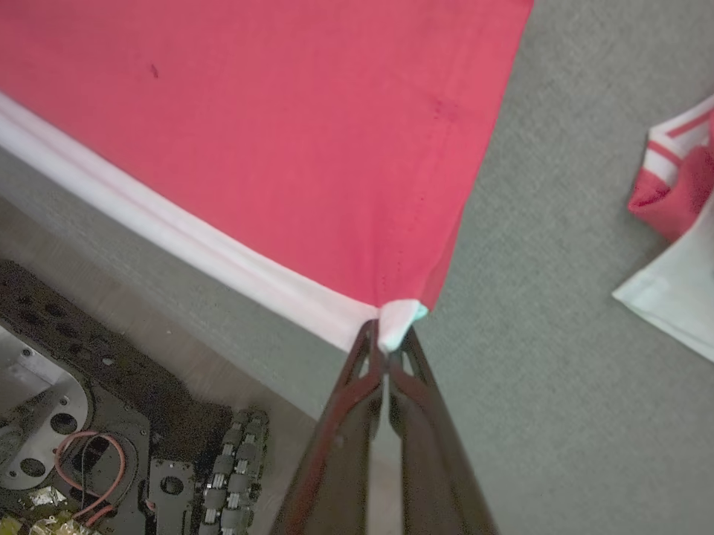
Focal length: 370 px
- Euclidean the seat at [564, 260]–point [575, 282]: 14 mm
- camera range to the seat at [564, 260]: 187 mm
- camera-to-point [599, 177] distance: 184 mm
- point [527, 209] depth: 185 mm
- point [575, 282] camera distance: 188 mm
